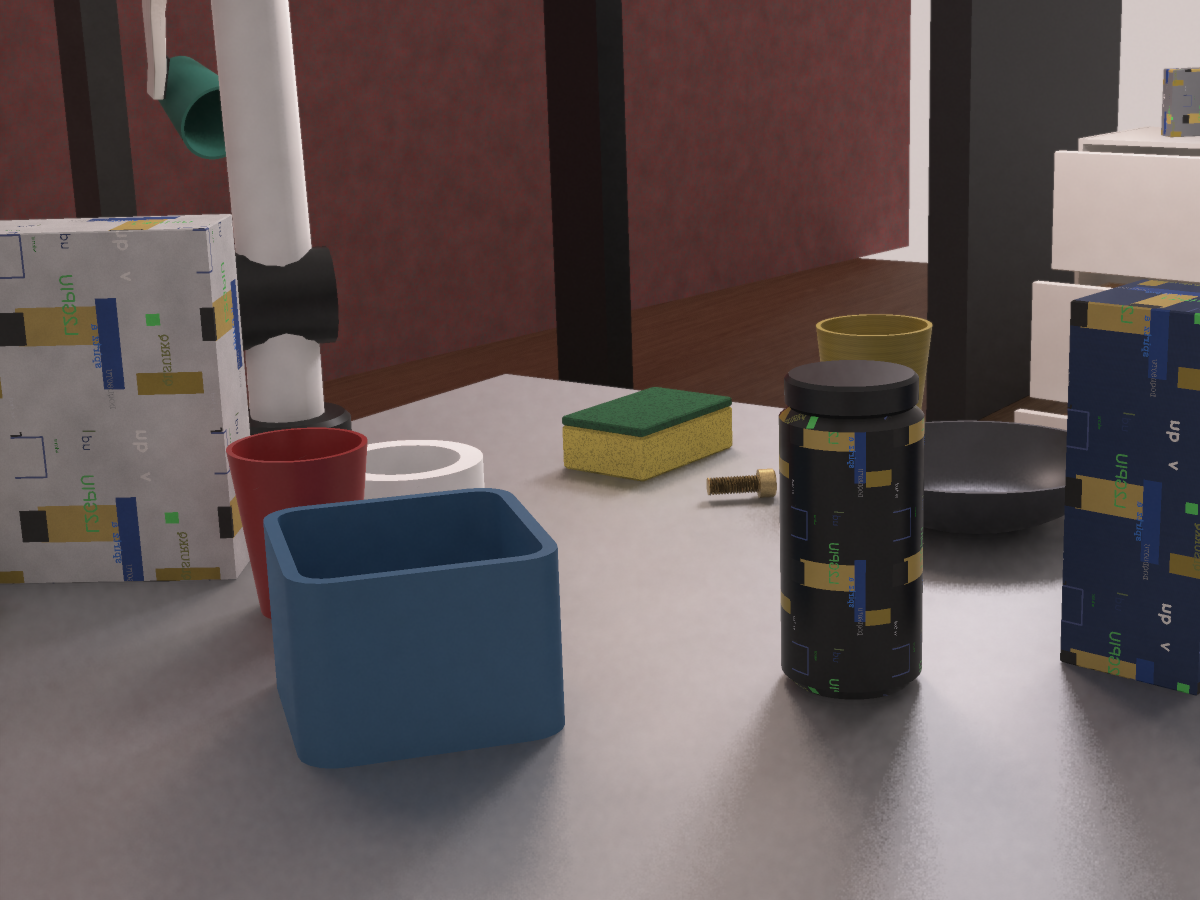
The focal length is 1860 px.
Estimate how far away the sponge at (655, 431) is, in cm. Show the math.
Real size ≈ 12.7 cm
Edge pixels: (564, 461), (730, 407)
Apparent size = sqrt((730 - 564)^2 + (461 - 407)^2) = 175 px
Distance = focal length * real size / apparent size = 1860 * 12.7 / 175 = 135.0 cm
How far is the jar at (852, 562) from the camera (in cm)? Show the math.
Real size ≈ 15.8 cm
Edge pixels: (852, 360), (852, 699)
Apparent size = 699 - 360 = 339 px
Distance = focal length * real size / apparent size = 1860 * 15.8 / 339 = 86.7 cm
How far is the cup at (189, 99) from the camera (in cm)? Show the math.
Real size ≈ 9.5 cm
Edge pixels: (185, 56), (194, 153)
Apparent size = sqrt((194 - 185)^2 + (153 - 56)^2) = 97 px
Distance = focal length * real size / apparent size = 1860 * 9.5 / 97 = 182.2 cm
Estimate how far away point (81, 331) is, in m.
1.04
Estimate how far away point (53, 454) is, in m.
1.06
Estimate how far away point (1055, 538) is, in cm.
110.1
